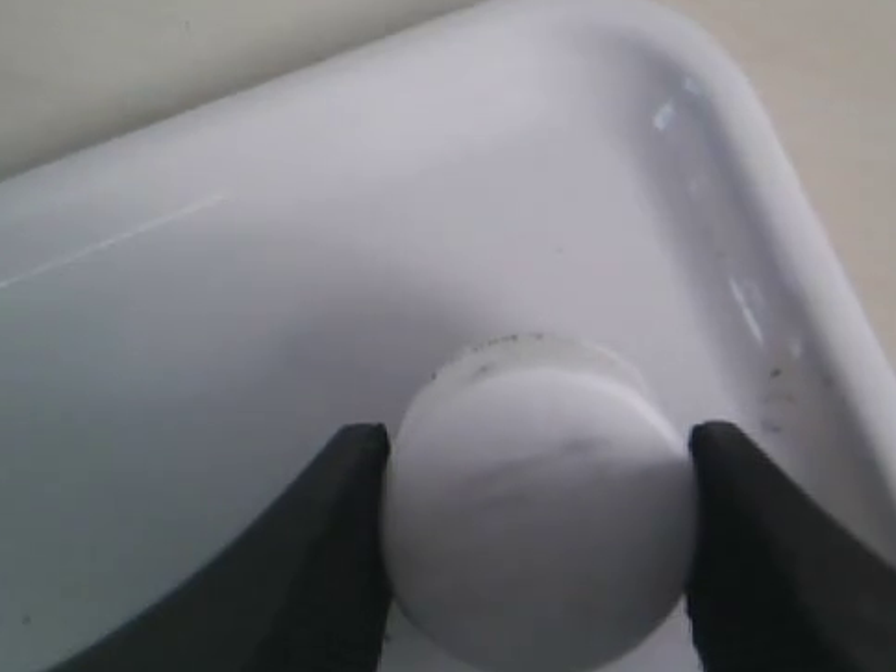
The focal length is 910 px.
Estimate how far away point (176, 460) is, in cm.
14.2
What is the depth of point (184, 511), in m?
0.14
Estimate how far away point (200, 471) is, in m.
0.14
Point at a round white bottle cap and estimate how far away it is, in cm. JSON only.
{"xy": [539, 524], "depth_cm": 9.5}
